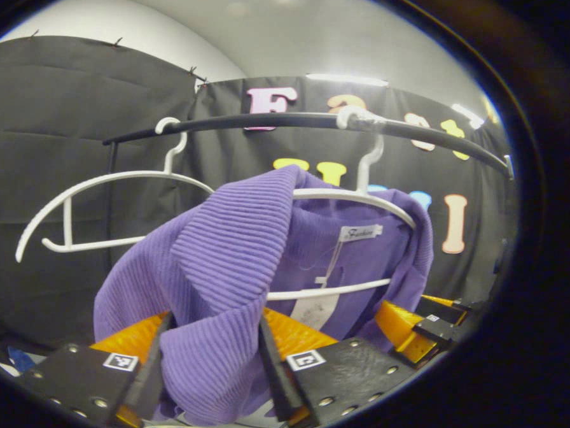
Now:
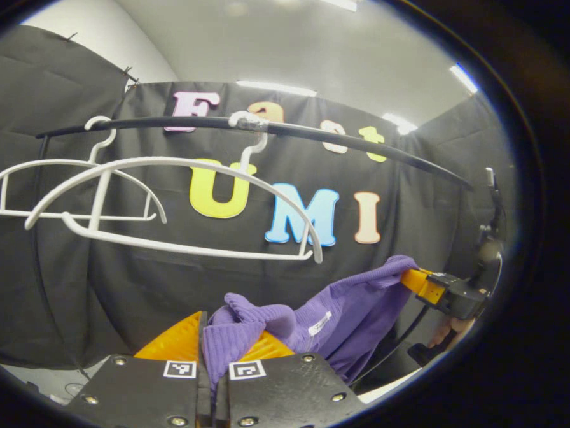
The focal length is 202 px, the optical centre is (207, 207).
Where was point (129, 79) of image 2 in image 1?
[197, 79]
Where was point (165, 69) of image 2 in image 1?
[230, 67]
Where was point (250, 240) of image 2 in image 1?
hidden
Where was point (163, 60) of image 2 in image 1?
[226, 59]
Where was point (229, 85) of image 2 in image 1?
[302, 79]
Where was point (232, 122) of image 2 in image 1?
[341, 120]
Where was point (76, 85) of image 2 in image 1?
[142, 89]
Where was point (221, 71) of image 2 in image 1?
[292, 66]
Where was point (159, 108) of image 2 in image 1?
[235, 106]
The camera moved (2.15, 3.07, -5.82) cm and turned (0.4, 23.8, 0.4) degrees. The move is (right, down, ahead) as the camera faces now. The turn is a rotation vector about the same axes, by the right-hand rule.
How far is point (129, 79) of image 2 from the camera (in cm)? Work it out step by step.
Same point in image 1: (197, 79)
Lens distortion: too large to triangulate
Estimated depth: about 114.5 cm
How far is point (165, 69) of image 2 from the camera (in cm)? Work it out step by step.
Same point in image 1: (230, 67)
Lens distortion: too large to triangulate
Estimated depth: about 211.9 cm
